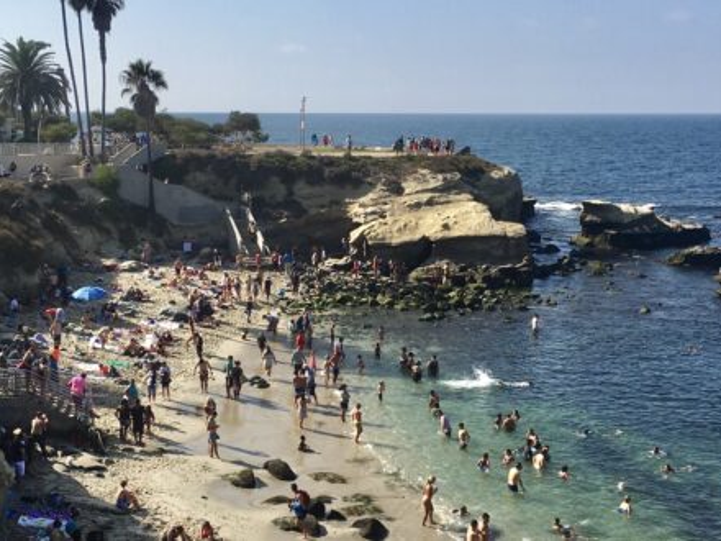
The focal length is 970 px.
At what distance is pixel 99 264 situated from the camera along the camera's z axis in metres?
52.0

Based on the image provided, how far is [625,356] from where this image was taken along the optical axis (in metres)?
43.4

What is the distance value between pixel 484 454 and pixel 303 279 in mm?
26499

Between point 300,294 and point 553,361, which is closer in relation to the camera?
point 553,361

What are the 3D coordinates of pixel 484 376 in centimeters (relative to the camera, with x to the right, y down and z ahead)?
(506, 432, 3973)

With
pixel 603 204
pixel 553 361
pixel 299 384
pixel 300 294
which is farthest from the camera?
pixel 603 204

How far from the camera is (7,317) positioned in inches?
1592

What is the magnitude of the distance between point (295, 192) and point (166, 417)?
37739mm

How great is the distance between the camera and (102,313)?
42.2 metres

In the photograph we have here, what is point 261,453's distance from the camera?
97.6 ft

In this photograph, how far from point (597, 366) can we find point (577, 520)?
53.9ft

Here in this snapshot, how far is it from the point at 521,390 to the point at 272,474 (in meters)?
13.4

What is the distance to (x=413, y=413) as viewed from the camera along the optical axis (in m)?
34.5

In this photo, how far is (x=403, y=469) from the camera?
95.7 ft

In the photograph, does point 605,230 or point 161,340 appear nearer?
point 161,340

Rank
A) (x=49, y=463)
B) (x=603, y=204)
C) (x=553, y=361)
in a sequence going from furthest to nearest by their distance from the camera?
(x=603, y=204) → (x=553, y=361) → (x=49, y=463)

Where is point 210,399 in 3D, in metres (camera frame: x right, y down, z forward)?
(-4.80, 4.12, 31.30)

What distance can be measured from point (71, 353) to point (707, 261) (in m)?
43.9

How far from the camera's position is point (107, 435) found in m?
29.4

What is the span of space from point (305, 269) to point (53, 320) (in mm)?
20727

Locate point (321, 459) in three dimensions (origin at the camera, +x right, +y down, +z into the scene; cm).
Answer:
(-116, 573, 2952)

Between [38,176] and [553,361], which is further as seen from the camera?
[38,176]

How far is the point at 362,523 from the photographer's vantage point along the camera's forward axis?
79.9 ft
